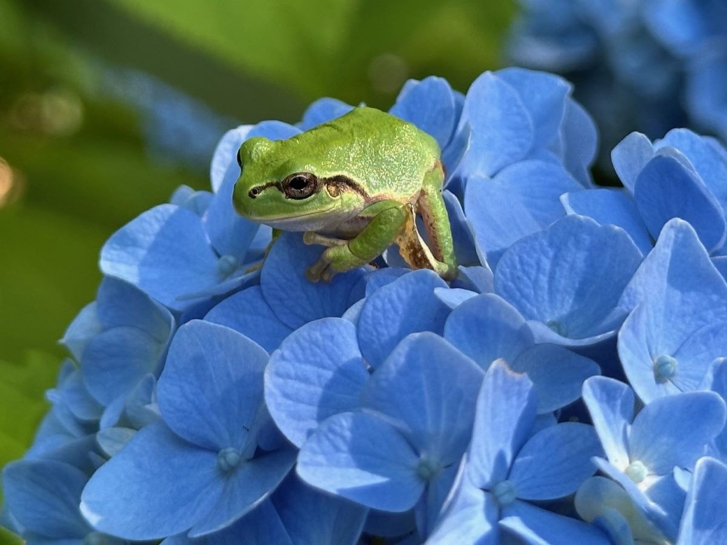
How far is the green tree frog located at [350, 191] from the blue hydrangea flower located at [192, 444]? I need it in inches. It's about 1.9 in.
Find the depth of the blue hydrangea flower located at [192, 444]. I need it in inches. 7.4 in from the camera.
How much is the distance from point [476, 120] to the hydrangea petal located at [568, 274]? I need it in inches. Close to 1.7 in.
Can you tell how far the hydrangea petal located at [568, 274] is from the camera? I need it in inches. Its depth is about 7.3 in.
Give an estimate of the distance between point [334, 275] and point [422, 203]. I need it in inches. 0.8 in
